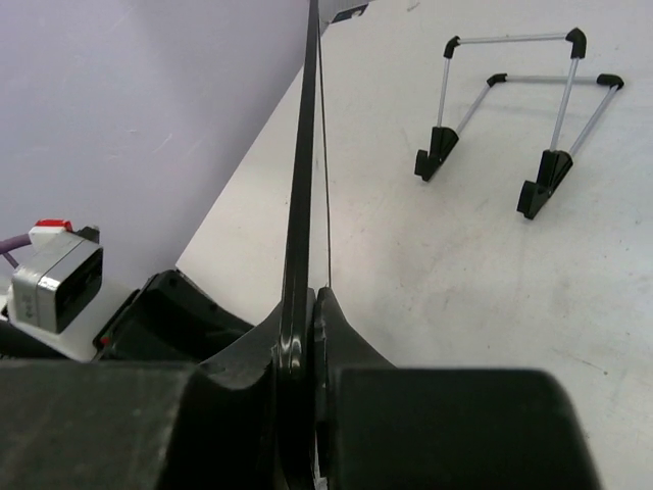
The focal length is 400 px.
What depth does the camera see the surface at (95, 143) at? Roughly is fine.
30 inches
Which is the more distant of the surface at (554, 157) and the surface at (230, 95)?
the surface at (230, 95)
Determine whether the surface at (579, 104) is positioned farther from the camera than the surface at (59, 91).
nope
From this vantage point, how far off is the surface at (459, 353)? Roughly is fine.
15 inches
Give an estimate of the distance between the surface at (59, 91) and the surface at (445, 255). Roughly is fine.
28 inches
